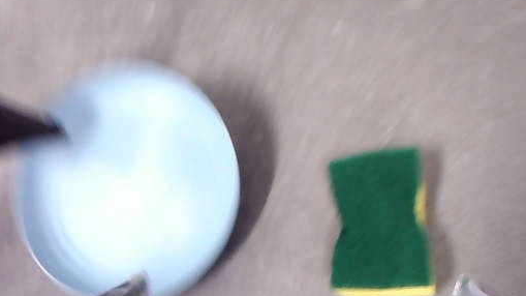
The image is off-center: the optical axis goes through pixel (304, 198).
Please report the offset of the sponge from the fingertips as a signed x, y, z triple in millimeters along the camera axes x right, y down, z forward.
(53, -9, 181)
